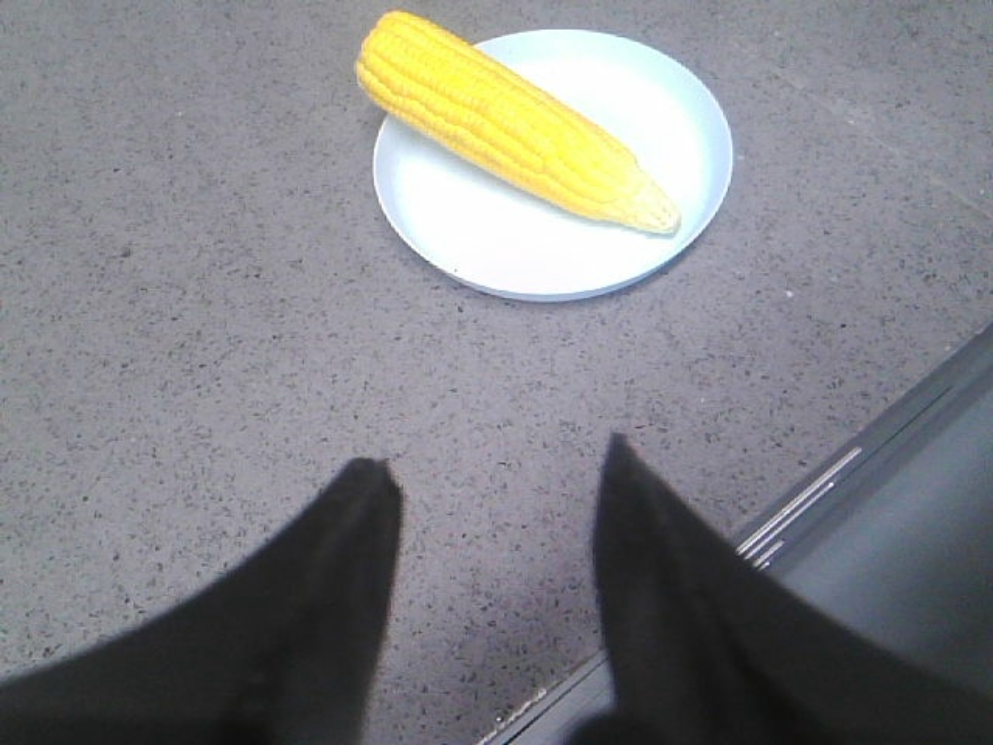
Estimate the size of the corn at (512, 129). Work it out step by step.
Actual span ≈ 17.9 cm
Edges: (365, 39), (676, 229)
Apparent span = √((676 − 365)² + (229 − 39)²) = 364 px
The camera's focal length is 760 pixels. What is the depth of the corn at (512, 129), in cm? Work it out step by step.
Depth = focal length × actual span / apparent span = 760 × 17.9 / 364 = 37.4 cm
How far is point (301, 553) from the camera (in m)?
0.087
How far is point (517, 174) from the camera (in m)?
0.374
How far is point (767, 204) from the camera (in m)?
0.387
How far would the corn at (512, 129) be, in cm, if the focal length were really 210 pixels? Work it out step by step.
Depth = focal length × actual span / apparent span = 210 × 17.9 / 364 = 10.3 cm
